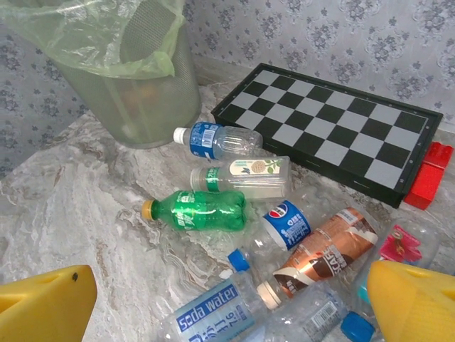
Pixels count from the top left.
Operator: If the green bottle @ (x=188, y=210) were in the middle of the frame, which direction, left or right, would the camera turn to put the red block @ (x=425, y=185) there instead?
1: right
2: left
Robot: 1
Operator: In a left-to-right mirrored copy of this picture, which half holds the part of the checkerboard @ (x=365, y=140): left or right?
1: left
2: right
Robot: 1
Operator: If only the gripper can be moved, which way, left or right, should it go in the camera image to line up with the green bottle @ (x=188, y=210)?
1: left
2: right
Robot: 1
